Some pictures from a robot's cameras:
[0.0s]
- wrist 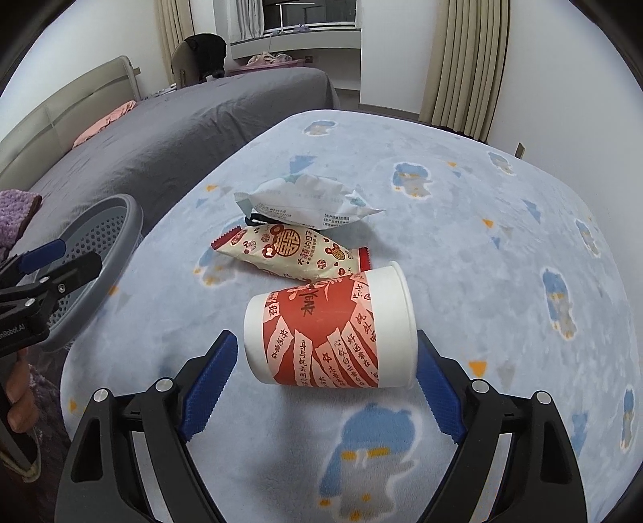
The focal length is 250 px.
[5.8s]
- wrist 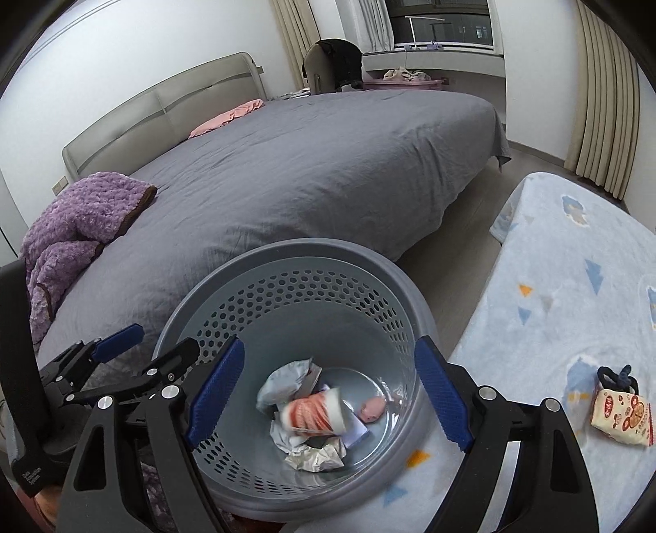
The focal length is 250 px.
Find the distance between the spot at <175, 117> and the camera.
Approximately 1452 millimetres.
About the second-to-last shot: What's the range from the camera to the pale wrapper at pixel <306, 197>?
Approximately 167 millimetres.
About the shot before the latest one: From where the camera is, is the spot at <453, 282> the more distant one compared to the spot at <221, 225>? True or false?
False.
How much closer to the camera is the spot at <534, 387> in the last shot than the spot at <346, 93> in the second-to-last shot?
1903 millimetres.
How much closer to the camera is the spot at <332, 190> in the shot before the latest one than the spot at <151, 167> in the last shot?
1047 millimetres.
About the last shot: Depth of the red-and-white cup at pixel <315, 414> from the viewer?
Approximately 295 millimetres.
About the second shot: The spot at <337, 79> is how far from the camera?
Approximately 1529 millimetres.
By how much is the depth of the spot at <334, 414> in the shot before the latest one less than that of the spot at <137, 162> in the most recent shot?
1281 millimetres.
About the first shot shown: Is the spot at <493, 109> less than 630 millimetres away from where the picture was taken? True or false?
False.
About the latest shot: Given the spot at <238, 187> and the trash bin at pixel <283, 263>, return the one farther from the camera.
The spot at <238, 187>.
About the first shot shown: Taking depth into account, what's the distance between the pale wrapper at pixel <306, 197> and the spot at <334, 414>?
Approximately 144 millimetres.
